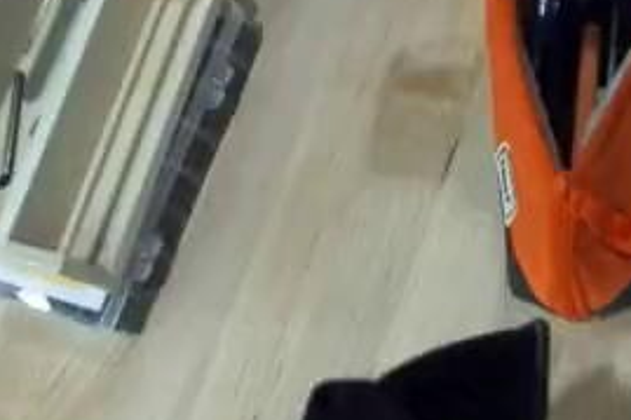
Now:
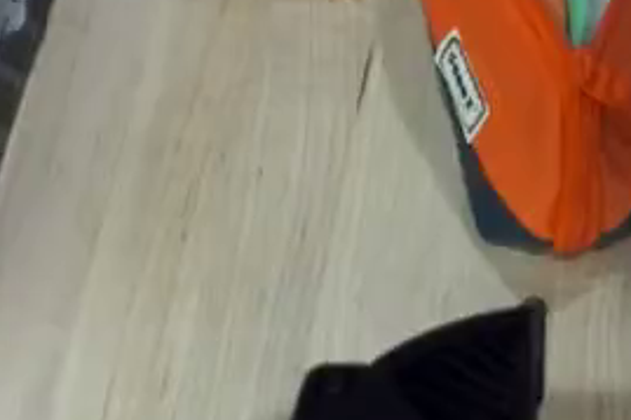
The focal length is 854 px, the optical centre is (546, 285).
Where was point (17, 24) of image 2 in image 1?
[217, 103]
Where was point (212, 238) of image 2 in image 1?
[326, 269]
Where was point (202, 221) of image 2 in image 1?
[321, 256]
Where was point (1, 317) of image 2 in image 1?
[182, 308]
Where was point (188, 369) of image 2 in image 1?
[296, 363]
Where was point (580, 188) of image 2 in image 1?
[567, 276]
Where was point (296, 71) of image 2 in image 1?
[402, 149]
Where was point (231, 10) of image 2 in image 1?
[363, 98]
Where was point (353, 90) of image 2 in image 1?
[440, 168]
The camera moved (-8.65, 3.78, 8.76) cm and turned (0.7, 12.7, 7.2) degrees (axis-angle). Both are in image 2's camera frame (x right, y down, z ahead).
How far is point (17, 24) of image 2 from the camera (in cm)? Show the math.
Same point in image 1: (217, 103)
Lens distortion: small
Without the rotation = (217, 103) rotated by (-0.7, -12.7, -7.2) degrees = (-47, 153)
Disparity in y = 153 - 24 = 129 px
Pixels from centre = 153 - 285 = -132 px
Depth = (focal length * move down - pixels from centre * move ahead) / disparity = (854 * 3.78 - (-132) * 8.76) / 129 = (3228.12 - (-1156.32)) / 129 = 4384.44 / 129 = 34.0 cm
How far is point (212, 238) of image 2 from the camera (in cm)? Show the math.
Same point in image 1: (326, 269)
Lens distortion: small
Without the rotation = (326, 269) rotated by (-0.7, -12.7, -7.2) degrees = (109, 321)
Disparity in x = 109 - 212 = -103 px
Pixels from centre = 109 - 546 = -437 px
Depth = (focal length * move right - pixels from centre * move ahead) / disparity = (854 * (-8.65) - (-437) * 8.76) / (-103) = (-7387.1 - (-3828.12)) / (-103) = -3558.98 / (-103) = 34.6 cm
